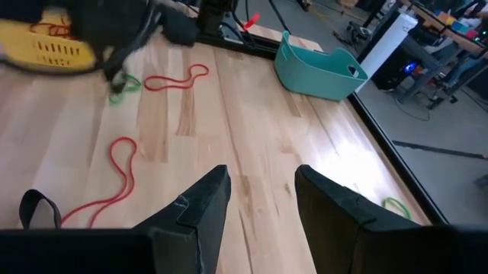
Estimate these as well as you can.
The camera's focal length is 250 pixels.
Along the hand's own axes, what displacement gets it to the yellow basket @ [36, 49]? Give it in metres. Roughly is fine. 0.29 m to the left, 0.05 m up, 0.25 m forward
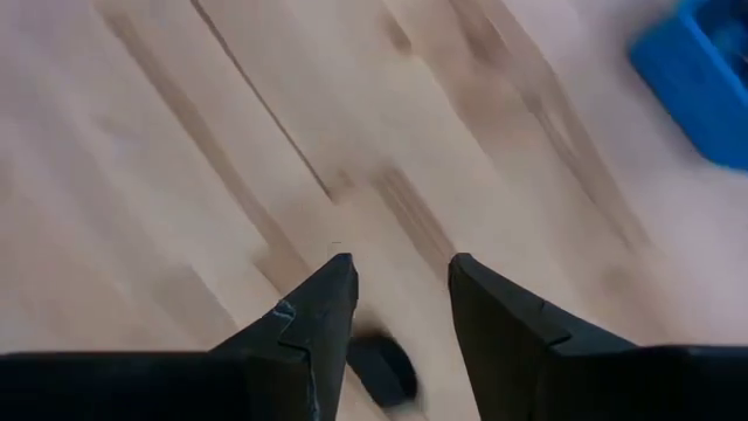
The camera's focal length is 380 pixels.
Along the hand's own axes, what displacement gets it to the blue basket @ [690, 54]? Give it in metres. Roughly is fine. 0.14 m to the right, 0.06 m up, 0.09 m forward
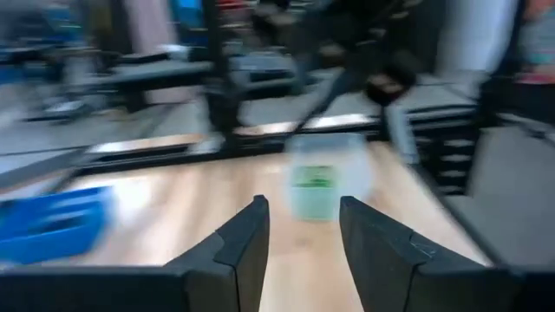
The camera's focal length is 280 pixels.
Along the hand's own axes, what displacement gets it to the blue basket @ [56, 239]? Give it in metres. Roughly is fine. 0.33 m to the left, 0.19 m down, 0.24 m forward
